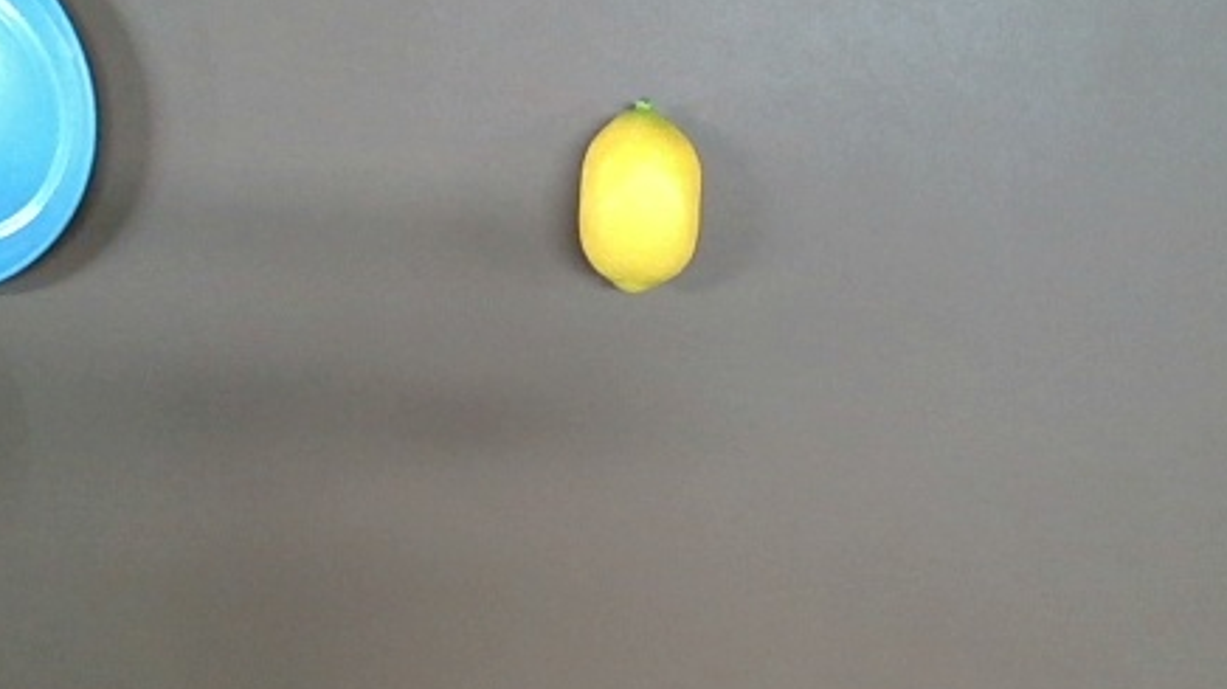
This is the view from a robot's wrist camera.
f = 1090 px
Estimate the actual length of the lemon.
0.093 m

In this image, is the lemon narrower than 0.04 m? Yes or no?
no

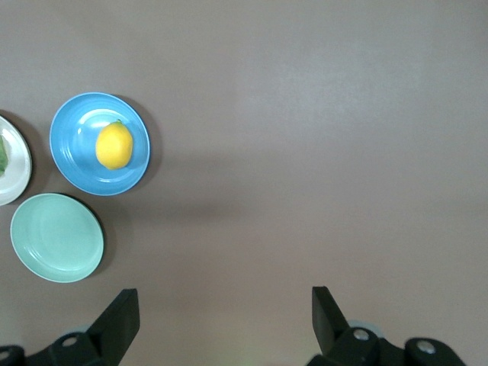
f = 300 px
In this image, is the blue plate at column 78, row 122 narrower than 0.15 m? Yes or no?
no

